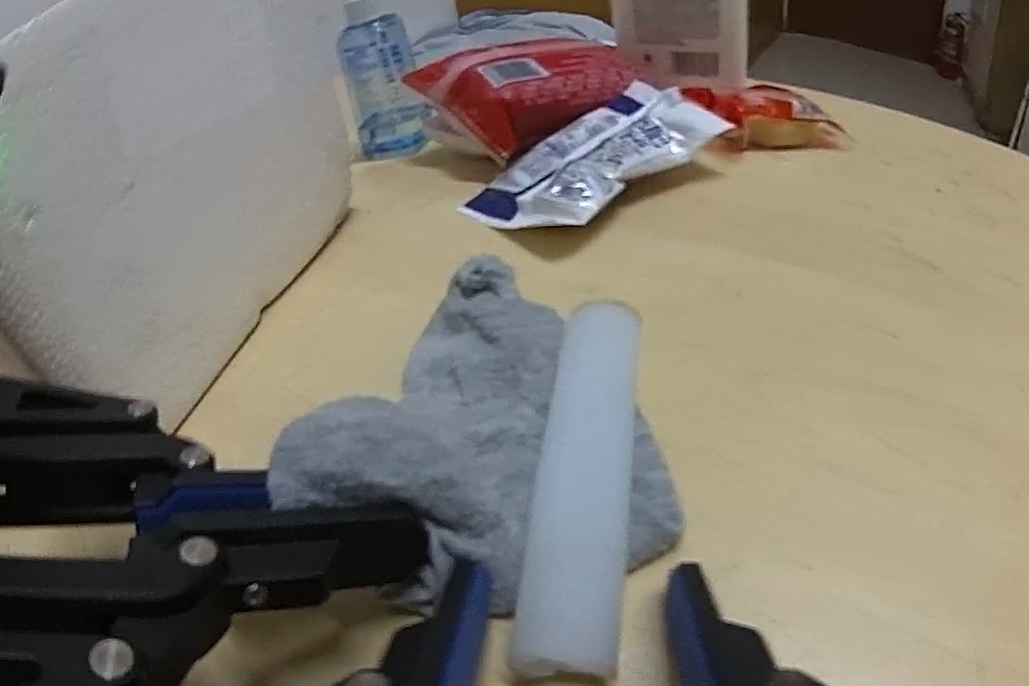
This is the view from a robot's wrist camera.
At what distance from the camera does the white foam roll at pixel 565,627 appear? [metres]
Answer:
0.111
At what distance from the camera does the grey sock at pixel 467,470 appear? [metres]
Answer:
0.125
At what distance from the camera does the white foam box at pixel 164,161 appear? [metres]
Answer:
0.145
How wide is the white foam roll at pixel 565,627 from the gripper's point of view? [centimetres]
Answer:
2.2
